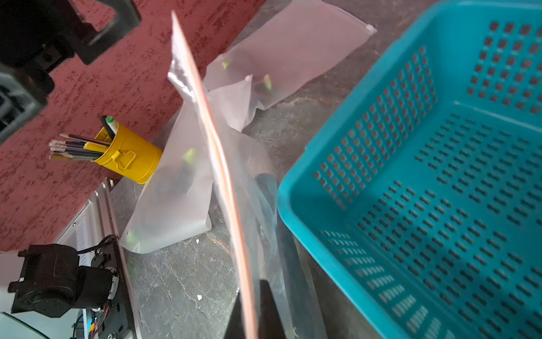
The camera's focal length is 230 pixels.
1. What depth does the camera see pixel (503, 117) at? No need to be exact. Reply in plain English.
Roughly 0.26 metres.
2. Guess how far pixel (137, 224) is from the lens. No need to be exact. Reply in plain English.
Roughly 0.43 metres.
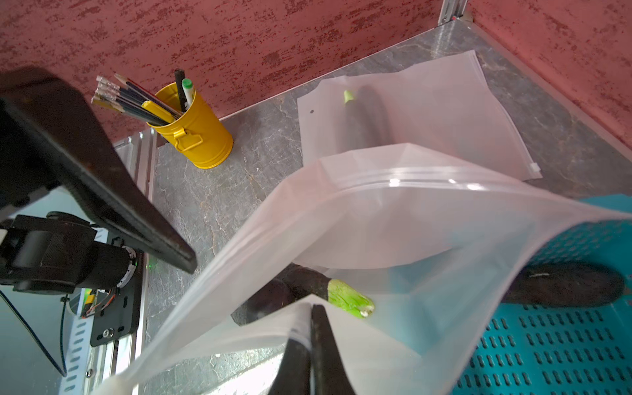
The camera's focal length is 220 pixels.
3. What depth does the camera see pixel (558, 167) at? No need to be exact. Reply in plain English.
Roughly 0.30 metres.
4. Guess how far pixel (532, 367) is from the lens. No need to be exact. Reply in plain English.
Roughly 0.23 metres.
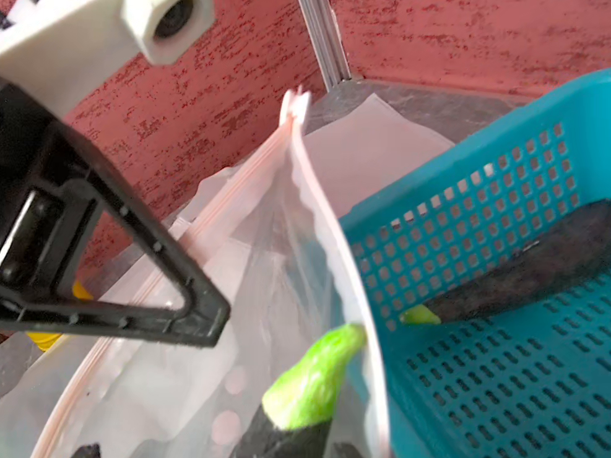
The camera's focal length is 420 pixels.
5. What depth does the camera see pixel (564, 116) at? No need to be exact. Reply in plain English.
Roughly 0.34 metres.
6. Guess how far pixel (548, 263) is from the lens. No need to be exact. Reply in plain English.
Roughly 0.32 metres.
